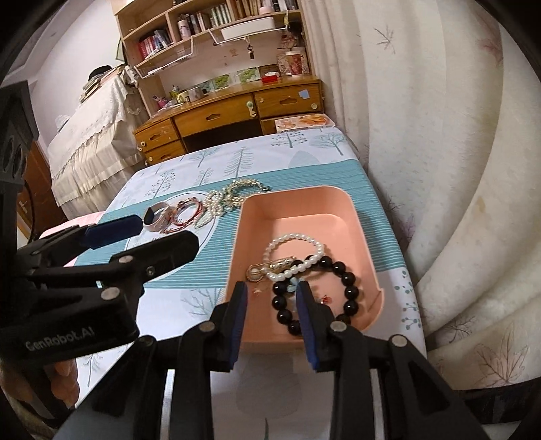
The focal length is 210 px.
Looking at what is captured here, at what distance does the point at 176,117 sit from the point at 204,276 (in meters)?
1.13

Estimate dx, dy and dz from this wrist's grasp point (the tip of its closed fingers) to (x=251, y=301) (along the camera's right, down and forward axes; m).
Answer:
(-0.022, 0.033, 0.076)

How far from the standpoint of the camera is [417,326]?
14.8 centimetres

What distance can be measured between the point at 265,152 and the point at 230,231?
0.756ft

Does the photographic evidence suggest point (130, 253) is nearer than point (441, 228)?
Yes

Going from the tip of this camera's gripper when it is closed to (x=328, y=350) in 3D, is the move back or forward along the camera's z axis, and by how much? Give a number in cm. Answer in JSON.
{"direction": "back", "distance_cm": 6.0}

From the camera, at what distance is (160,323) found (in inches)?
8.22

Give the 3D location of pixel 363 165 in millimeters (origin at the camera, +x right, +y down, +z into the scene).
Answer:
(270, -196, 537)

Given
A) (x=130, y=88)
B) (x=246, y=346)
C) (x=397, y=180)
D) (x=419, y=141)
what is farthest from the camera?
(x=130, y=88)

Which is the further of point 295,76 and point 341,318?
point 295,76

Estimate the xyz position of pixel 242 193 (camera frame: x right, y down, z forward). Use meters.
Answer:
(-0.047, -0.067, 0.341)

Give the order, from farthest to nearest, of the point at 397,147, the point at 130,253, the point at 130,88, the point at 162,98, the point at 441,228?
the point at 162,98
the point at 130,88
the point at 397,147
the point at 441,228
the point at 130,253

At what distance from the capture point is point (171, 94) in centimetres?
120.0

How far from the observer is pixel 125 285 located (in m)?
0.07

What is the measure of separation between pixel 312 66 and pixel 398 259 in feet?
3.95

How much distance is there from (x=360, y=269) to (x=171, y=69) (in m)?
1.82

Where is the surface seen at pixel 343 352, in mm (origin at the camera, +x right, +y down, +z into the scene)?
(26, 43, 62)

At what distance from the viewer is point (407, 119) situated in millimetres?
250

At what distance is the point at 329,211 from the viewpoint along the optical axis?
263 mm

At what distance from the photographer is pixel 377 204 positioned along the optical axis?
0.26 m

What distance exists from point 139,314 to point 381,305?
0.911 ft

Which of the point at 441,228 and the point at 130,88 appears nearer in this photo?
the point at 441,228

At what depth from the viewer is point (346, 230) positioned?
0.24 meters

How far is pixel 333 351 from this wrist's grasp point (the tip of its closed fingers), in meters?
0.07

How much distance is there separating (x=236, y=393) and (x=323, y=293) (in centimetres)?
12.9

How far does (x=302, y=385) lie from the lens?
0.14 m

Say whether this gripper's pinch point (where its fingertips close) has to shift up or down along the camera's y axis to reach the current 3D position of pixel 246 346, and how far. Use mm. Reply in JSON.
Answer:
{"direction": "down", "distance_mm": 53}
